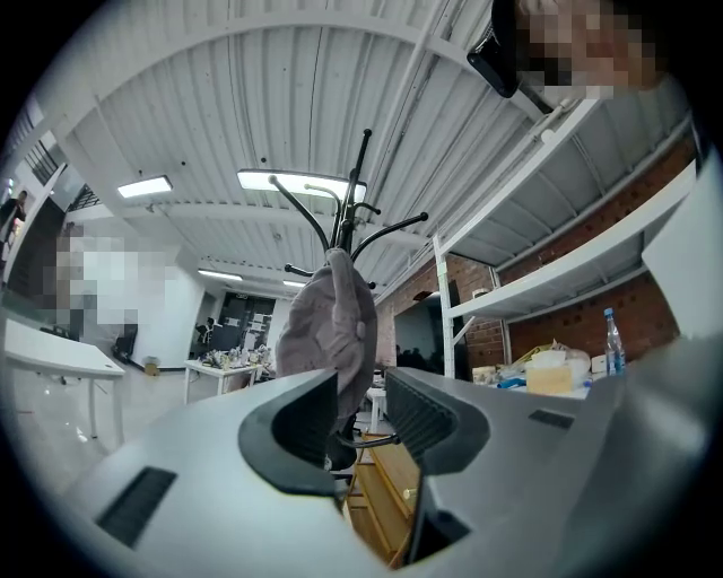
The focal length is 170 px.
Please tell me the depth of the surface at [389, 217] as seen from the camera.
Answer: Around 2168 millimeters.
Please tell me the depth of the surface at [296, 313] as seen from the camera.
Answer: Around 196 millimeters.
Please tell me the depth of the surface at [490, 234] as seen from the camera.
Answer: Around 836 millimeters.
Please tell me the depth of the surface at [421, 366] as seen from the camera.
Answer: Around 1503 millimeters.
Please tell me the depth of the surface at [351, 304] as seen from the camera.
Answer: Around 168 millimeters.
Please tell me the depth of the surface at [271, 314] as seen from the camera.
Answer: Around 4234 millimeters.
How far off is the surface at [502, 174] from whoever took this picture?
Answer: Around 1107 millimeters.
